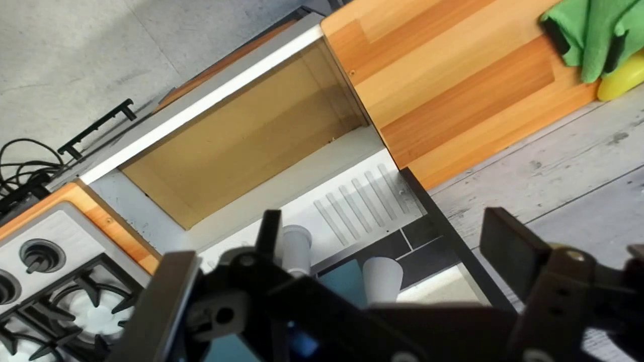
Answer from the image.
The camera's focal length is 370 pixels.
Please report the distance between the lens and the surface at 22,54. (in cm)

86.0

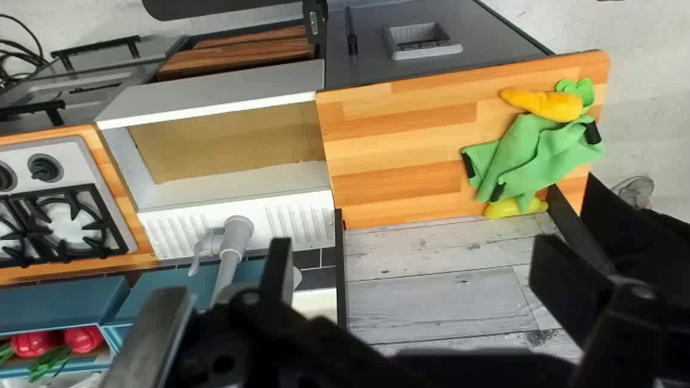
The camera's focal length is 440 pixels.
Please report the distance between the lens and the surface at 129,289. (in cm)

72.2

